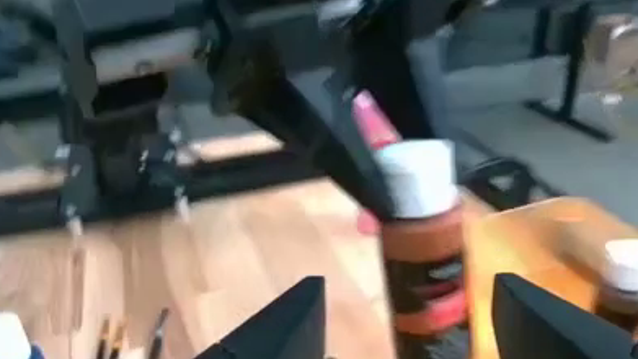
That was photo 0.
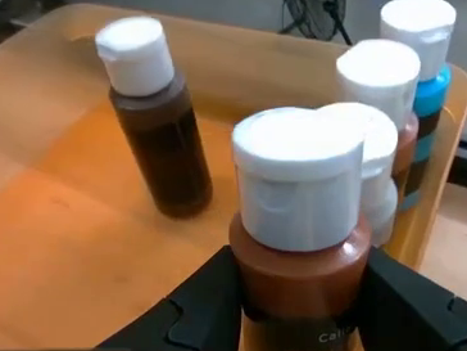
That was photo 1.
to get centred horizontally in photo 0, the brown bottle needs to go left.
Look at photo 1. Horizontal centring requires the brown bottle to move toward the right.
